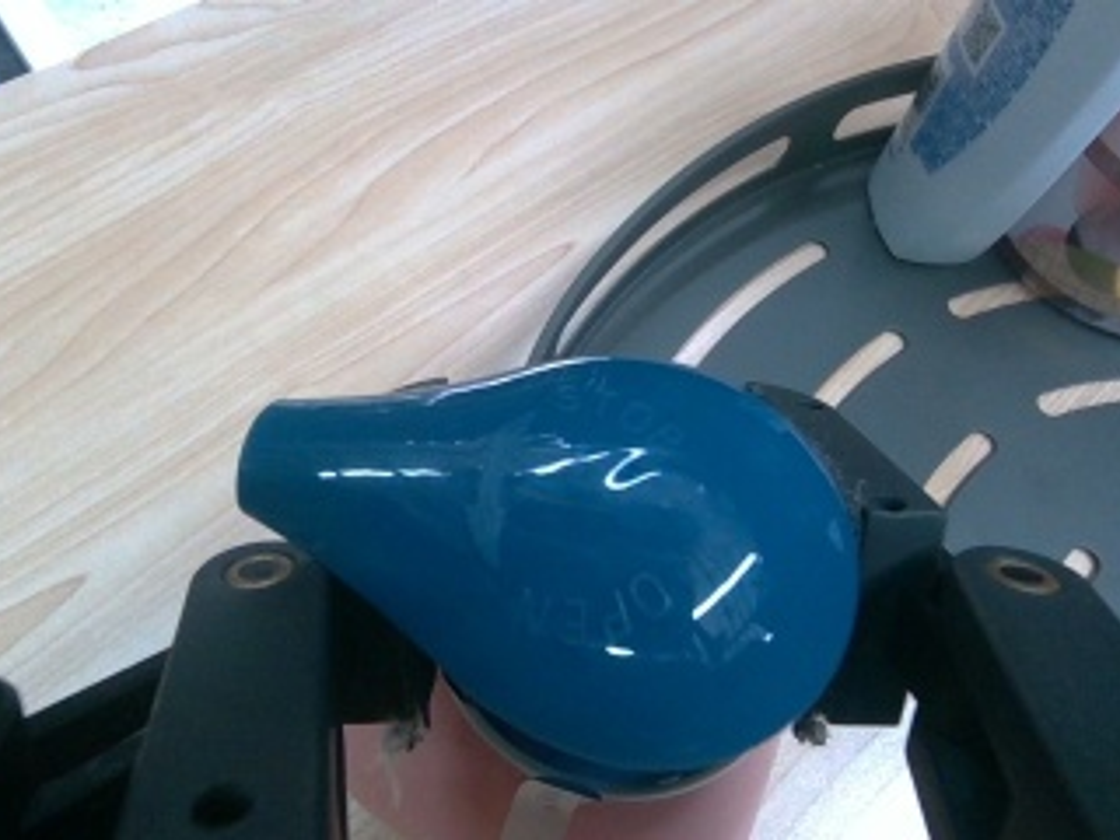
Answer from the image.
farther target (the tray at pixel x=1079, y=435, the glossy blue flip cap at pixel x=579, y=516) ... The tray
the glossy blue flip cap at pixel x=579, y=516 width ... 5 centimetres
